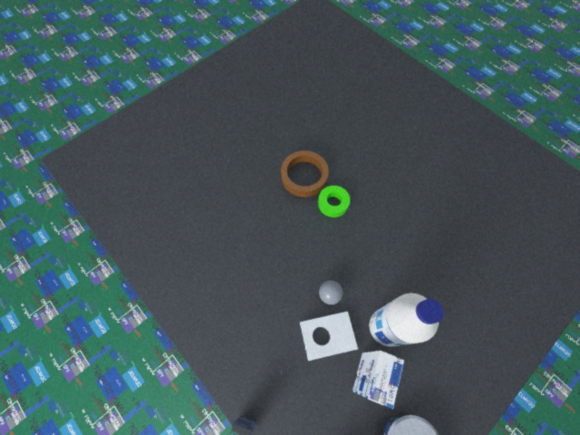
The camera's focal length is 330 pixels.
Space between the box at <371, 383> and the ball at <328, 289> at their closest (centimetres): 9.3
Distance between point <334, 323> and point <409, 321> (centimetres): 17.3
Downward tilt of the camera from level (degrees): 66
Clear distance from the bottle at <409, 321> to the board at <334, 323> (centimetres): 3.3
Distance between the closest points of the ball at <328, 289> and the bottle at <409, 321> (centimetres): 6.3
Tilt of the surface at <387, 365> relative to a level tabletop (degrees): 0
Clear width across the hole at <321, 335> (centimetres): 3.2
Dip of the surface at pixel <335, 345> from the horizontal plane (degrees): 0
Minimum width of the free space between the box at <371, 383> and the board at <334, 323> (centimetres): 1.2
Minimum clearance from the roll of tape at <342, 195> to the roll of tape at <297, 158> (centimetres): 0.7
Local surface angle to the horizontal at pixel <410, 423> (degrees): 1
